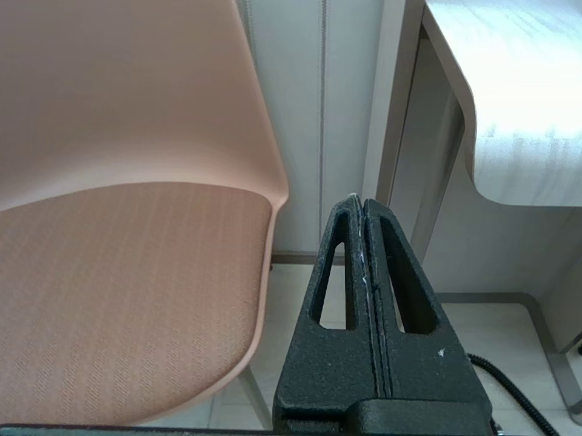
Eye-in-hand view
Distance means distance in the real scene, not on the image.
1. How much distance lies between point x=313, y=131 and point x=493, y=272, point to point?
60.4 centimetres
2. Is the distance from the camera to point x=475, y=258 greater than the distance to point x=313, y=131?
Yes
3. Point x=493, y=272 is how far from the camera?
98.1 centimetres
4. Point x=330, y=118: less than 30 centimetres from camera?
No
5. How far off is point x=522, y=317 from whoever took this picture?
101.8 centimetres
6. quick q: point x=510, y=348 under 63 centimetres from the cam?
No
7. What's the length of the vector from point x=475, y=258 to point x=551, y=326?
30.0 centimetres
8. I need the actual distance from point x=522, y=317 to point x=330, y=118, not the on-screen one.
76.3 centimetres
